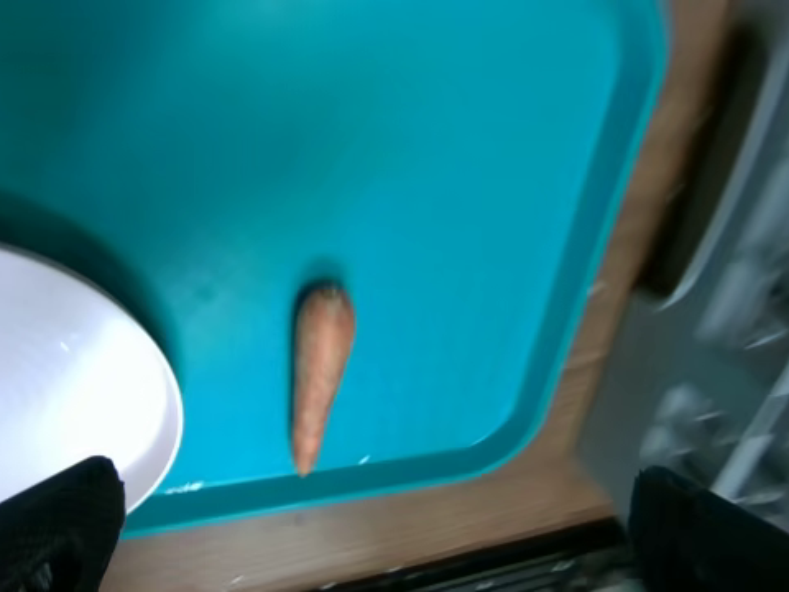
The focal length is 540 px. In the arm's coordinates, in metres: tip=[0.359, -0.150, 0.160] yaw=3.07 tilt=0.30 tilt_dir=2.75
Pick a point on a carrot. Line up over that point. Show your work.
Carrot: pixel (322, 314)
Where the gripper would land: (269, 185)
Offset right in the image ≈ 0.016 m
Offset up in the image ≈ -0.054 m
Image right, in the arm's axes = (cos(yaw), sin(yaw)) = (cos(3.07), sin(3.07)) = (-0.997, 0.072)
Image up, in the arm's axes = (-sin(yaw), cos(yaw)) = (-0.072, -0.997)
Move = offset right × image right + offset up × image up = 0.016 × (-0.997, 0.072) + (-0.054) × (-0.072, -0.997) = (-0.012, 0.055) m
New position = tip + move = (0.359, -0.150) + (-0.012, 0.055) = (0.347, -0.095) m
Distance to move = √((-0.012)² + 0.055²) = 0.056 m
Already lined up (within 0.02 m)? 0.056 ≥ 0.02, so no
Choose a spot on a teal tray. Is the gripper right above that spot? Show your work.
Teal tray: pixel (224, 148)
Where the gripper would land: (269, 185)
Offset right in the image ≈ -0.016 m
Offset up in the image ≈ 0.017 m
Image right, in the arm's axes = (cos(yaw), sin(yaw)) = (cos(3.07), sin(3.07)) = (-0.997, 0.072)
Image up, in the arm's axes = (-sin(yaw), cos(yaw)) = (-0.072, -0.997)
Move = offset right × image right + offset up × image up = -0.016 × (-0.997, 0.072) + 0.017 × (-0.072, -0.997) = (0.015, -0.018) m
New position = tip + move = (0.359, -0.150) + (0.015, -0.018) = (0.374, -0.168) m
Distance to move = √(0.015² + (-0.018)²) = 0.023 m
Lined up (within 0.02 m)? 0.023 ≥ 0.02, so no
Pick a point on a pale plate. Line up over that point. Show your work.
Pale plate: pixel (12, 380)
Where the gripper would land: (269, 185)
Offset right in the image ≈ -0.122 m
Offset up in the image ≈ -0.077 m
Image right, in the arm's axes = (cos(yaw), sin(yaw)) = (cos(3.07), sin(3.07)) = (-0.997, 0.072)
Image up, in the arm's axes = (-sin(yaw), cos(yaw)) = (-0.072, -0.997)
Move = offset right × image right + offset up × image up = -0.122 × (-0.997, 0.072) + (-0.077) × (-0.072, -0.997) = (0.127, 0.068) m
New position = tip + move = (0.359, -0.150) + (0.127, 0.068) = (0.486, -0.082) m
Distance to move = √(0.127² + 0.068²) = 0.144 m
Already lined up (within 0.02 m)? 0.144 ≥ 0.02, so no
